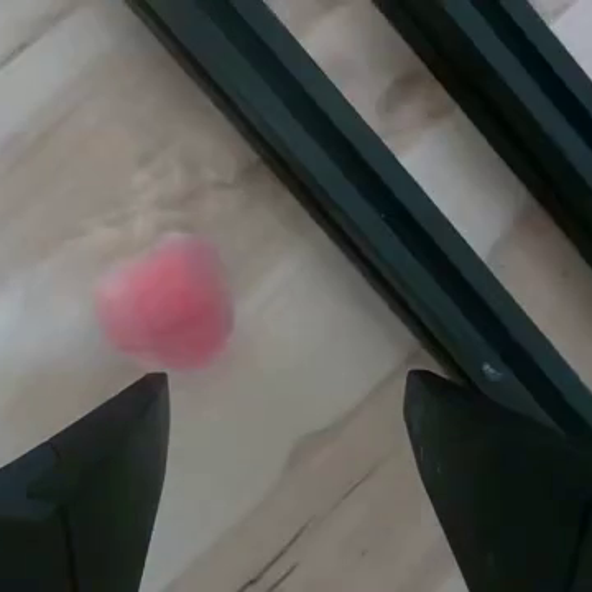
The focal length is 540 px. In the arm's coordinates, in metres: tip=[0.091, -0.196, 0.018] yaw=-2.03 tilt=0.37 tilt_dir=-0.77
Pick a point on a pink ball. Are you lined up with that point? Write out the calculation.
Pink ball: at (161, 296)
Going straight down, the gripper lands at: (260, 363)
Gap right in the image ~ -0.027 m
Gap up in the image ~ 0.019 m
Image right, in the arm's axes = (cos(yaw), sin(yaw)) = (cos(-2.03), sin(-2.03)) = (-0.443, -0.896)
Image up, in the arm's axes = (-sin(yaw), cos(yaw)) = (0.896, -0.443)
Move = gap right * image right + gap up * image up = -0.027 * (-0.443, -0.896) + 0.019 * (0.896, -0.443) = (0.029, 0.016) m
Goal = tip + move = (0.091, -0.196) + (0.029, 0.016) = (0.120, -0.180) m
Length of the move = sqrt(0.029**2 + 0.016**2) = 0.033 m
Lined up (within 0.02 m)? 0.033 >= 0.02, so no
